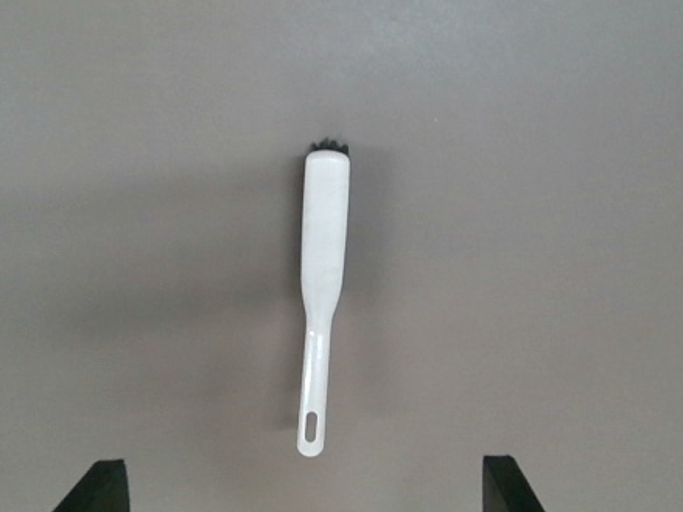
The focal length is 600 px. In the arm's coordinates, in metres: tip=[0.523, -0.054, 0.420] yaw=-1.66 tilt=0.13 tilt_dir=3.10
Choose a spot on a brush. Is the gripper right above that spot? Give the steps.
Brush: at (324, 231)
Where the gripper would land: (326, 212)
Error right in the picture ≈ -0.001 m
Error up in the picture ≈ -0.017 m
Picture right, in the arm's axes = (cos(yaw), sin(yaw)) = (cos(-1.66), sin(-1.66)) = (-0.089, -0.996)
Picture up, in the arm's axes = (-sin(yaw), cos(yaw)) = (0.996, -0.089)
Move = error right * picture right + error up * picture up = -0.001 * (-0.089, -0.996) + (-0.017) * (0.996, -0.089) = (-0.017, 0.003) m
Goal = tip + move = (0.523, -0.054) + (-0.017, 0.003) = (0.506, -0.051) m
Length of the move = sqrt((-0.017)^2 + 0.003^2) = 0.017 m
Lined up (within 0.02 m)? 0.017 < 0.02, so yes
